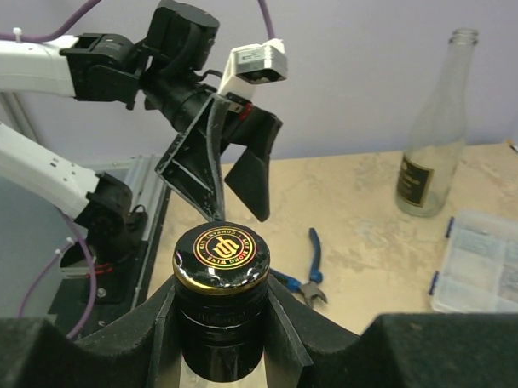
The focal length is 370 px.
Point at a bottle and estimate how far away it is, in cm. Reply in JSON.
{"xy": [436, 137], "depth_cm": 54.5}
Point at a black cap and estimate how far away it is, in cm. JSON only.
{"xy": [221, 259], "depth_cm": 10.4}
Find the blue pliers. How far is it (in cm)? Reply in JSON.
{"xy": [308, 289], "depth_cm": 53.5}
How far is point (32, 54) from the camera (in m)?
0.40
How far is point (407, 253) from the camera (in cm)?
58.3
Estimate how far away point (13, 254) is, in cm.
67.5
